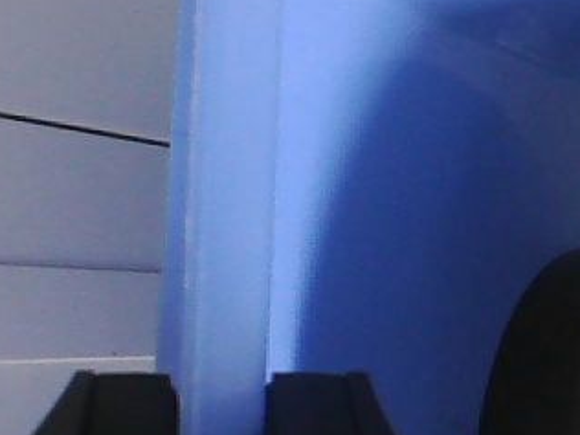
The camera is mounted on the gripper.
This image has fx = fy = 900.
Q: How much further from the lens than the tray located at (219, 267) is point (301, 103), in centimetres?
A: Approx. 6.3 centimetres
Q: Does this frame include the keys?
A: No
